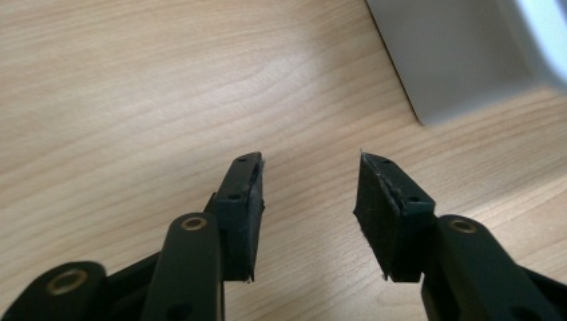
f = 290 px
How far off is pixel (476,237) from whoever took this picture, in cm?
About 6.7 cm
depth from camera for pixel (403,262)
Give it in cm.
About 7.8 cm
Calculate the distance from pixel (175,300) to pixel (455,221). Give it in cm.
About 6.6 cm
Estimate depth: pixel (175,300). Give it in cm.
About 5.1 cm
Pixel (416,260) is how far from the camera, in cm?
About 7.8 cm
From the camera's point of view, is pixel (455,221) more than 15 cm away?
No
